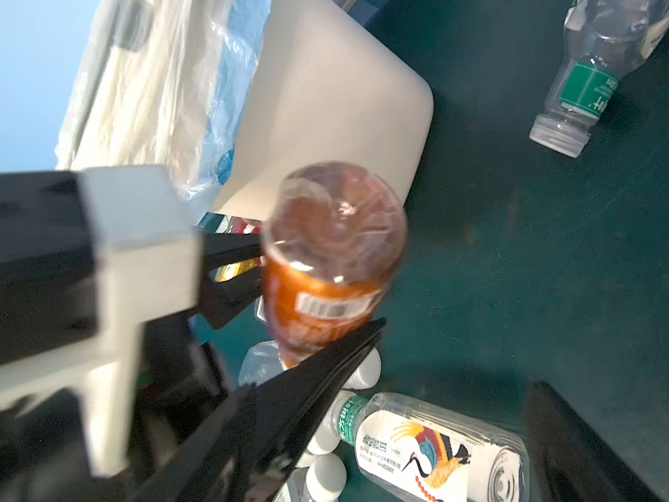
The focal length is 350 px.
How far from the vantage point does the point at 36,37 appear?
54.8 centimetres

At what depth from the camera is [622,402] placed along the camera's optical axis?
21.5 centimetres

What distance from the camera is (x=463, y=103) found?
0.352 meters

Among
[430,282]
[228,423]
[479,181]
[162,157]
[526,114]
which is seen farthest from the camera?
[430,282]

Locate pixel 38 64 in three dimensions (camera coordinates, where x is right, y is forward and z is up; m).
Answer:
(-0.454, 0.586, 0.275)

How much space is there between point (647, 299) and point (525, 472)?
0.142m

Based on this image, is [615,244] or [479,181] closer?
[615,244]

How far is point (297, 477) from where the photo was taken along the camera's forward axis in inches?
16.85

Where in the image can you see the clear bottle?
[631, 10]

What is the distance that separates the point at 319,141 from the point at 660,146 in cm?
25.8

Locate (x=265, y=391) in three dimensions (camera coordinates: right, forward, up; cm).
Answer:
(-2.7, 16.4, -5.5)

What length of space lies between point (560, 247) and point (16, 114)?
867 mm

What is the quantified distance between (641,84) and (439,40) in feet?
0.788

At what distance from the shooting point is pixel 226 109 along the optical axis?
237mm

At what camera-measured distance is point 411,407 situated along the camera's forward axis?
0.973 feet

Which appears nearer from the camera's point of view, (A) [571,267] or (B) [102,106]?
(B) [102,106]

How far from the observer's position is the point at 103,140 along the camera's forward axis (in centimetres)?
22.0

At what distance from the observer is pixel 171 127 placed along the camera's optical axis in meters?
0.228
